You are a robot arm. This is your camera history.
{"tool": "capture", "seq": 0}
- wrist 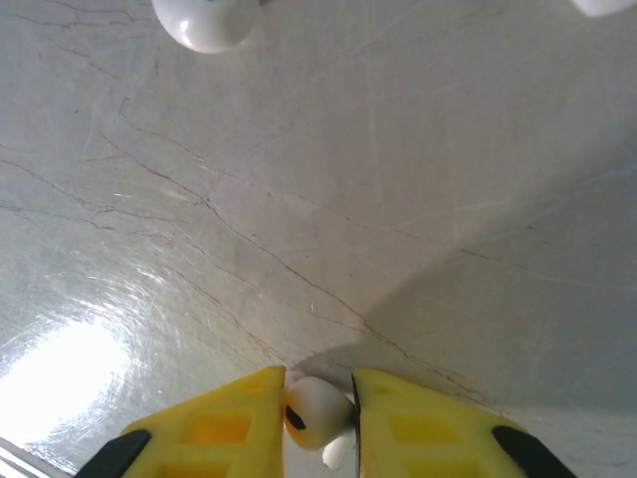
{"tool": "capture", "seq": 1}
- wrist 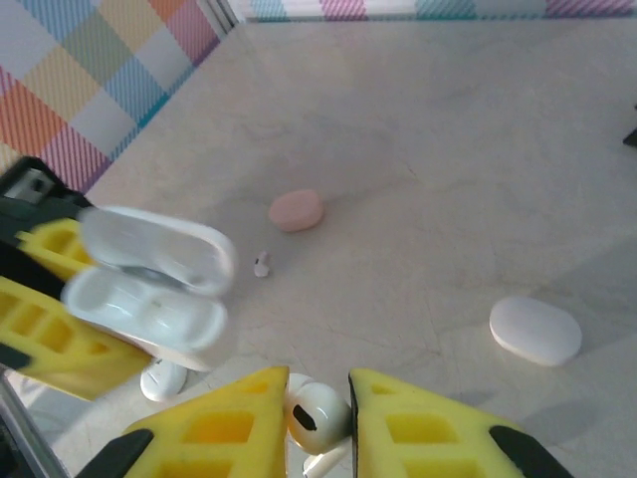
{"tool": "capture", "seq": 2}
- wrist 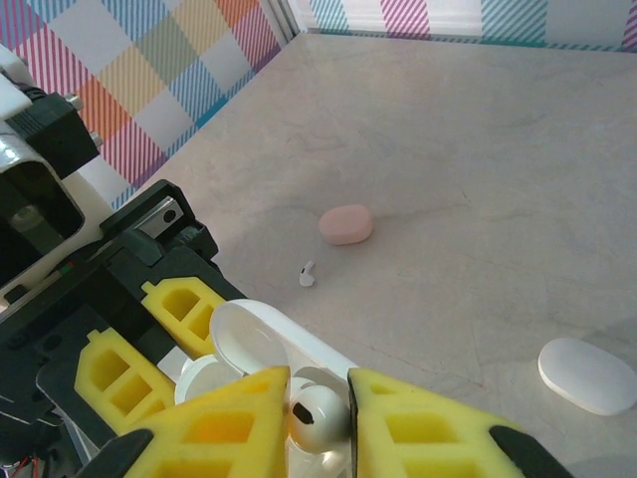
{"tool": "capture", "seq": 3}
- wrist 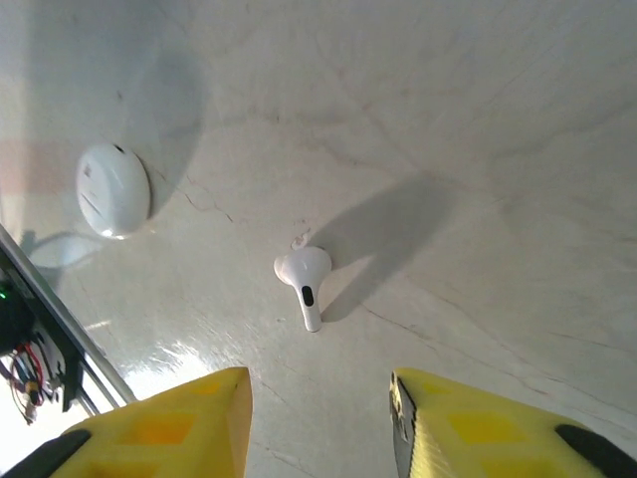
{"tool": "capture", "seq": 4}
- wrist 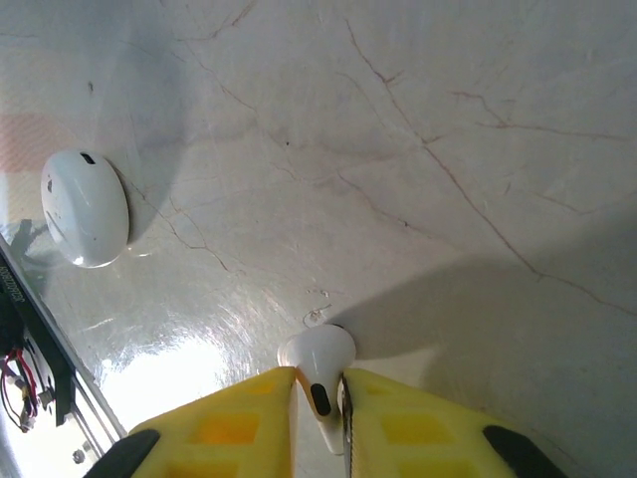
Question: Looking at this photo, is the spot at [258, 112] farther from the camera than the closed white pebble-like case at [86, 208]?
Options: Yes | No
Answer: No

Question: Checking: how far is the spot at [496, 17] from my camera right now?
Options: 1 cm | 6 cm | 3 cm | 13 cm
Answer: 6 cm

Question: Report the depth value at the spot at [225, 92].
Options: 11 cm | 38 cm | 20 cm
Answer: 11 cm

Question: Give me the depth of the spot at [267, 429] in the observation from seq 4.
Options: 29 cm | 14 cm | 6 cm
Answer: 6 cm

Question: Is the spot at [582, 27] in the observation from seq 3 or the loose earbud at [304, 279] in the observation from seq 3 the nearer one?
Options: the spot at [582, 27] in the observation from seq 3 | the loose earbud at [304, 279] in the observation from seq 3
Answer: the spot at [582, 27] in the observation from seq 3

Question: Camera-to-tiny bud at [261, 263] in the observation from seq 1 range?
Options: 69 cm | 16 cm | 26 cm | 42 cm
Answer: 42 cm

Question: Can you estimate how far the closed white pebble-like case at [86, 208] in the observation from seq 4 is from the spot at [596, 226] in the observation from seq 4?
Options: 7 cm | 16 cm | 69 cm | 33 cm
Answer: 16 cm

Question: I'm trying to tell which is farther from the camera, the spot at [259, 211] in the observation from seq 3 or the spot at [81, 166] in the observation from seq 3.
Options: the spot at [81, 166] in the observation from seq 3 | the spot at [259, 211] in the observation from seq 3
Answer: the spot at [81, 166] in the observation from seq 3

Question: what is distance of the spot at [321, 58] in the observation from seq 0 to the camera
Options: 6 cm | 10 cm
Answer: 6 cm

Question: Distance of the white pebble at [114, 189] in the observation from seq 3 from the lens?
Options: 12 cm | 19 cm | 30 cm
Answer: 19 cm

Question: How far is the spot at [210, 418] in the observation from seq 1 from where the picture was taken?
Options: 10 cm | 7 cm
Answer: 7 cm

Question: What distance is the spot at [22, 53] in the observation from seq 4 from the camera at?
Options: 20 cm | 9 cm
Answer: 20 cm

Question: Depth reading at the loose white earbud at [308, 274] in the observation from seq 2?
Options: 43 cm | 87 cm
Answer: 43 cm

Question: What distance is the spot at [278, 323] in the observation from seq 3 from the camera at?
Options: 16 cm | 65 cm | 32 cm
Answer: 16 cm

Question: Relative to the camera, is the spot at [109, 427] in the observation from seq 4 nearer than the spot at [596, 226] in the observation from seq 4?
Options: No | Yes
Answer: No

